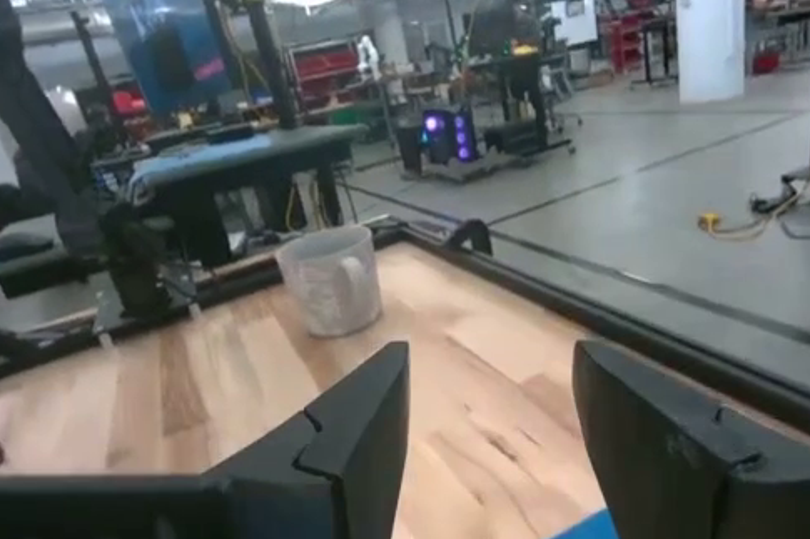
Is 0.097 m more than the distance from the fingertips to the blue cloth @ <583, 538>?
No.
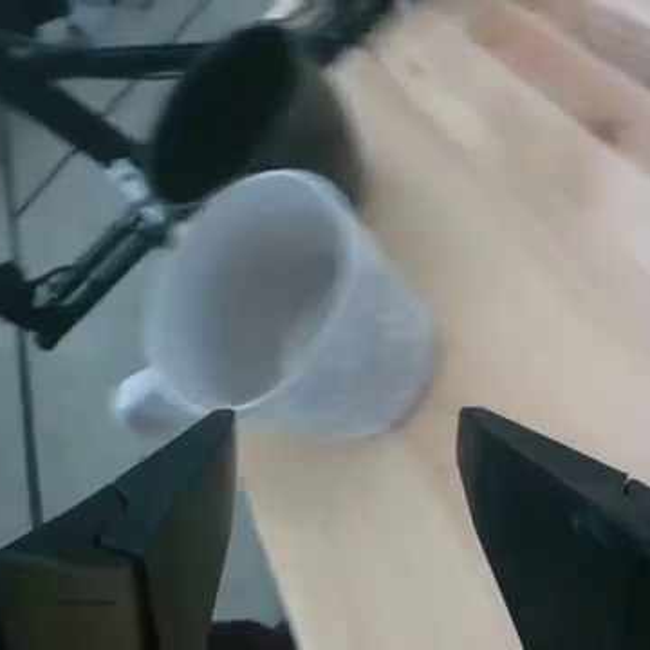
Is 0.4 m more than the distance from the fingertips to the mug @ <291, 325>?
Yes.
